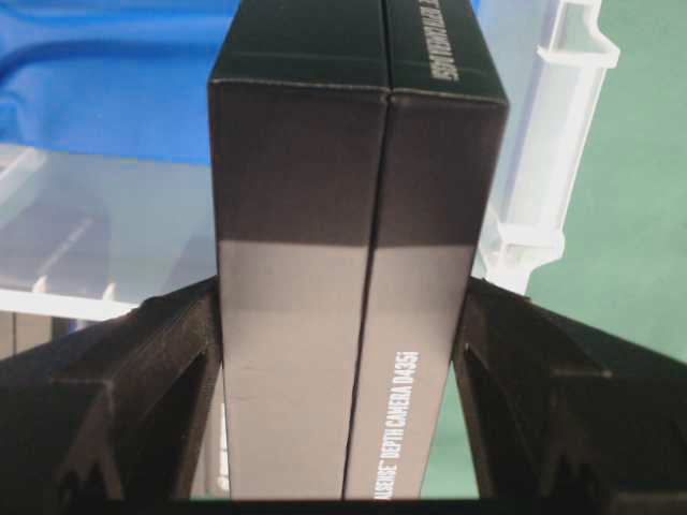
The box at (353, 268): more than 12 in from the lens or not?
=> Nope.
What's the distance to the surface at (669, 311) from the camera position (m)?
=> Around 0.488 m.
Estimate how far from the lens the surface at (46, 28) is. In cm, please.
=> Around 36.2 cm.
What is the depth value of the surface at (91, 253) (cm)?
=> Around 32.3 cm.
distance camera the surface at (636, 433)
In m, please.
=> Around 0.079 m.
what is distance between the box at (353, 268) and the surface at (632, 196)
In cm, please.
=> Around 37.0 cm.
